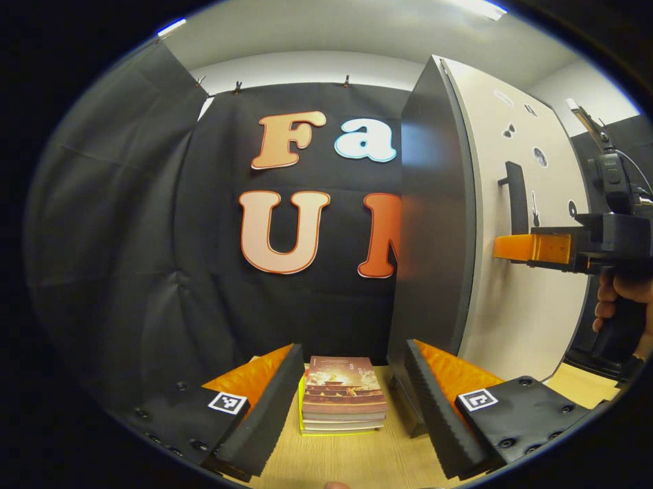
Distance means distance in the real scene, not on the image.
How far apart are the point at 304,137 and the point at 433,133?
0.552 meters

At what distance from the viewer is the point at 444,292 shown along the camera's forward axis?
0.956 ft

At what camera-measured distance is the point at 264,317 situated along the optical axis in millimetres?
735

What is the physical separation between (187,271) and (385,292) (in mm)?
722

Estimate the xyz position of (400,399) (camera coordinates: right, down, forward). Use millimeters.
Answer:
(195, 503, 454)

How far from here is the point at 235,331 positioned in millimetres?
764

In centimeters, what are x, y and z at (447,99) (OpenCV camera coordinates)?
(19.7, -28.7, 25.9)

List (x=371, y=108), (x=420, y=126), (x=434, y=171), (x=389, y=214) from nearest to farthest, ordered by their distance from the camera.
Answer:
(x=434, y=171) → (x=420, y=126) → (x=389, y=214) → (x=371, y=108)

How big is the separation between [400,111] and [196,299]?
121.0 centimetres

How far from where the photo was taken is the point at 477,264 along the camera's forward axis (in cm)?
23.3

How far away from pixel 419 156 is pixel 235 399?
21.13 inches

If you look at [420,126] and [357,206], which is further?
[357,206]

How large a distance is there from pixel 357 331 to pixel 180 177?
0.954m

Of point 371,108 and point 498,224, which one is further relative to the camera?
point 371,108

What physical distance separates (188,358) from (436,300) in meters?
0.895

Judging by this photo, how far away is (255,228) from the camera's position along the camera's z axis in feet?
2.432

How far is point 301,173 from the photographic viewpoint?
0.743m

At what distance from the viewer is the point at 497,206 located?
0.230 m

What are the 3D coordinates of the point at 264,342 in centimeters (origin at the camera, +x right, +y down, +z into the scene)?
(-24.1, 41.2, 73.3)

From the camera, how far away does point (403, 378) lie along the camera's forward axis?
0.394 metres

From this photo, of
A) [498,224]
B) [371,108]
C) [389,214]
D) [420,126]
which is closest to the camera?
[498,224]

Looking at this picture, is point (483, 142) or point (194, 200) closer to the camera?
point (483, 142)

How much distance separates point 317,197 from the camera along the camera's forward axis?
72.1cm
